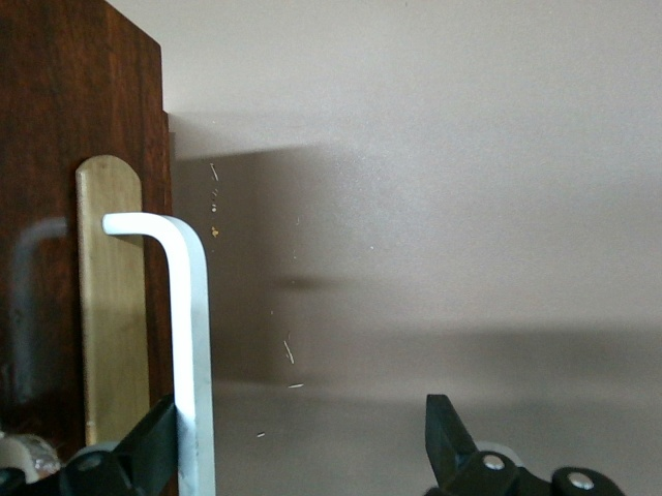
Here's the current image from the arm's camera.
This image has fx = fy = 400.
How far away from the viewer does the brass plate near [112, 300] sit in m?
Around 0.16 m
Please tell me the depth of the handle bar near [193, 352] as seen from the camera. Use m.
Around 0.13 m
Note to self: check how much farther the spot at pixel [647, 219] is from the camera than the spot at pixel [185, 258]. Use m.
Around 0.10 m
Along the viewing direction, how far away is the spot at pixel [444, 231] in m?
Around 0.26 m
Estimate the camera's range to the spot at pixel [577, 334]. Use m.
Around 0.24 m
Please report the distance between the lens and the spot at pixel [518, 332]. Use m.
Around 0.25 m
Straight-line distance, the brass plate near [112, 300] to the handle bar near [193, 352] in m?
Around 0.05 m
